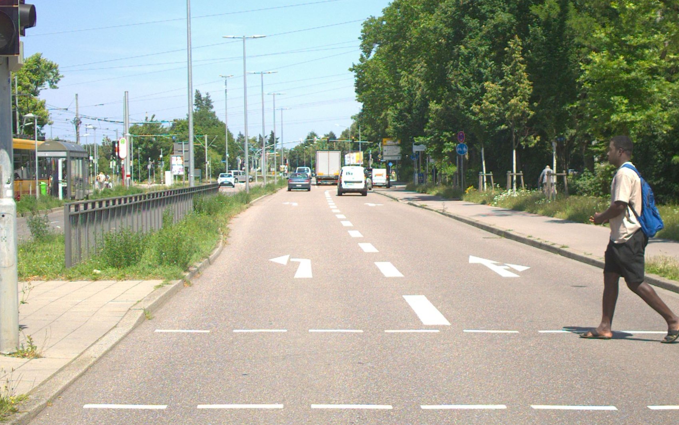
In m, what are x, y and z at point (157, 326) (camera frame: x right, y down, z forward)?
(-1.75, 1.08, 13.20)

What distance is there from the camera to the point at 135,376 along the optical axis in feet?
32.9

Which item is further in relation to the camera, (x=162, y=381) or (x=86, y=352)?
(x=86, y=352)

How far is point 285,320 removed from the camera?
44.8 ft

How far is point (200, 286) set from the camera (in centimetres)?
1754

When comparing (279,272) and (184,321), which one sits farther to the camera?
(279,272)

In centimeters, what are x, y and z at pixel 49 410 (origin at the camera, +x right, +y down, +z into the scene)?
(-178, 121, 845)

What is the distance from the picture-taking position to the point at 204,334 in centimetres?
1258

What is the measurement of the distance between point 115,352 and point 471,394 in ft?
10.6

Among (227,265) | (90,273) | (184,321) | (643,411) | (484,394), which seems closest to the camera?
(643,411)

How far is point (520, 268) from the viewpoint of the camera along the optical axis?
2098 cm

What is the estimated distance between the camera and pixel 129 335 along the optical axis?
481 inches

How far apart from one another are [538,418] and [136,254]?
34.6ft

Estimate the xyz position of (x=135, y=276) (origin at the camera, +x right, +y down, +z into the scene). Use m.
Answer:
(-2.58, 0.80, 17.38)

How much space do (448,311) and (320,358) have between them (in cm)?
386

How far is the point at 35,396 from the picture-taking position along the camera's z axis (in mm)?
8767

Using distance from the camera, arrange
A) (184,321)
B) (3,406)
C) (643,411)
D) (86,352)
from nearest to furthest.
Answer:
1. (3,406)
2. (643,411)
3. (86,352)
4. (184,321)

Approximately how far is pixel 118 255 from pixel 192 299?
270cm

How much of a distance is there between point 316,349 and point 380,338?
0.96m

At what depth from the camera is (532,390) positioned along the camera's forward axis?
948cm

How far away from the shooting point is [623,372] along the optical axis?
408 inches

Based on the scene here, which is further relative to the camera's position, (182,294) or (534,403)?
(182,294)

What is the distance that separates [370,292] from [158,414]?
8523 mm
